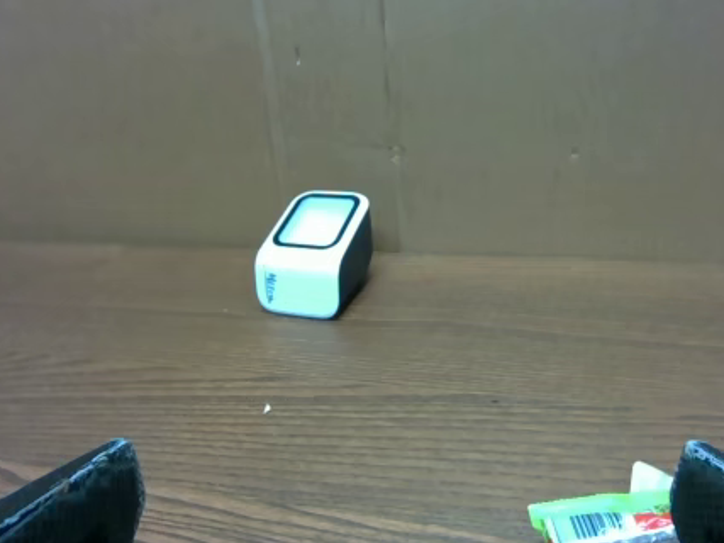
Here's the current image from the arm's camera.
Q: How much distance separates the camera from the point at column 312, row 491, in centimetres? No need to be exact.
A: around 34 centimetres
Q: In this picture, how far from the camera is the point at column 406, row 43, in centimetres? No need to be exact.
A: around 56 centimetres
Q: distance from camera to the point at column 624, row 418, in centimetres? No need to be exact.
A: around 36 centimetres
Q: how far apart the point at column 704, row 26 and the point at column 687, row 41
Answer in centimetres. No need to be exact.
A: around 2 centimetres
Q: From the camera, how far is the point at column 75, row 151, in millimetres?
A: around 756 millimetres
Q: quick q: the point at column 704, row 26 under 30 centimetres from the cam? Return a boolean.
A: false
